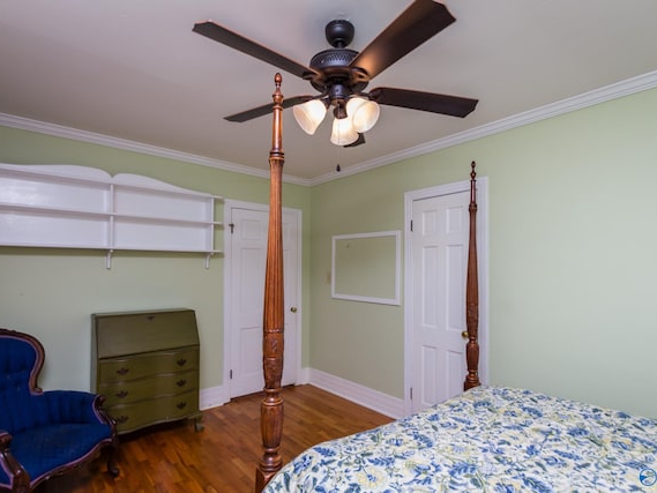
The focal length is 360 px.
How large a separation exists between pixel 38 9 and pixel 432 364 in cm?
333

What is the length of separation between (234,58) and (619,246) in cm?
246

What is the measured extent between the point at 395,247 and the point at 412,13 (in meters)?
2.52

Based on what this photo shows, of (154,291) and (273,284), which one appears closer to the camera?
(273,284)

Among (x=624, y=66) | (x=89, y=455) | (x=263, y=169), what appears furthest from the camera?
(x=263, y=169)

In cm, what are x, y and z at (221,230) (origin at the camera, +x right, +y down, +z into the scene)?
(-113, -17, 386)

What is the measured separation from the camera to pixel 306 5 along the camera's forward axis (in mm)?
1506

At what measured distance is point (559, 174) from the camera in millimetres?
2391

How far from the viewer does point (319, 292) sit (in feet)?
14.4

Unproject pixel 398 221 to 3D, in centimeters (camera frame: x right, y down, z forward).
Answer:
(68, -24, 345)

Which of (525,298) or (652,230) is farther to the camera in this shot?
(525,298)

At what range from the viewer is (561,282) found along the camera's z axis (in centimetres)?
236

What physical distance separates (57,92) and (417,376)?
3.44 metres

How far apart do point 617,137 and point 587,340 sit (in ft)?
4.15

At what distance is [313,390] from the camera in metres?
4.18

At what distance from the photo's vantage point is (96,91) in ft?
7.67

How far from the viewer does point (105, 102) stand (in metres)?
2.49

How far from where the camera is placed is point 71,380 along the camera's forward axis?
300 cm

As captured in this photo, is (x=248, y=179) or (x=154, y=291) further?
(x=248, y=179)

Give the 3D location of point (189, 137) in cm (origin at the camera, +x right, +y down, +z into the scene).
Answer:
(-119, -93, 315)

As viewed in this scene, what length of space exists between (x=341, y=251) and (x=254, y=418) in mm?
1897

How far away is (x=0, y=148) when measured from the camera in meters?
2.79

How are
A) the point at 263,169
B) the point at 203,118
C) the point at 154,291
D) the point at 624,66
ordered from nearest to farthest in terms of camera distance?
the point at 624,66 < the point at 203,118 < the point at 154,291 < the point at 263,169
